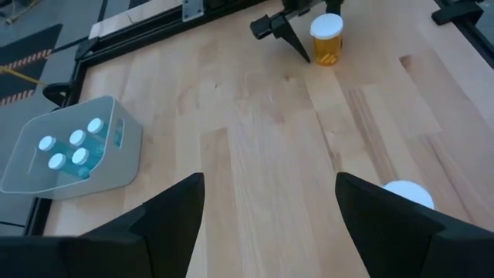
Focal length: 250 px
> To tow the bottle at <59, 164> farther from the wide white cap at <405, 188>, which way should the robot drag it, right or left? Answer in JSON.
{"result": "left"}
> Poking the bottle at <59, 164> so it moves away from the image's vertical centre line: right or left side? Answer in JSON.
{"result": "right"}
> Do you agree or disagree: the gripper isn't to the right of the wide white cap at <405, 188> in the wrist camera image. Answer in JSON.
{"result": "agree"}
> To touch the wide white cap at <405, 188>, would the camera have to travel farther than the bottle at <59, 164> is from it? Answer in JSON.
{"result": "no"}
